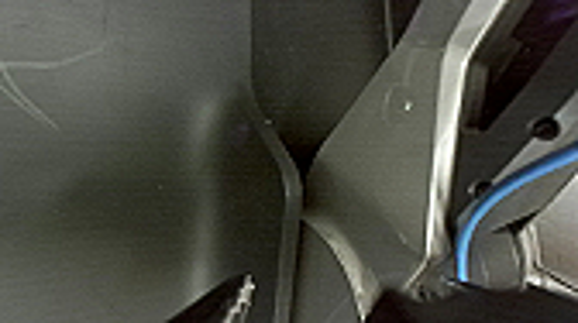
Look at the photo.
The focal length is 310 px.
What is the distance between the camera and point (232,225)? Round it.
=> approximately 16 centimeters
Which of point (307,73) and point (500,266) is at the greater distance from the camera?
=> point (307,73)
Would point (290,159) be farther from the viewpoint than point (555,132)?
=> yep
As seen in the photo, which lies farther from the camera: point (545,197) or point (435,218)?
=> point (545,197)
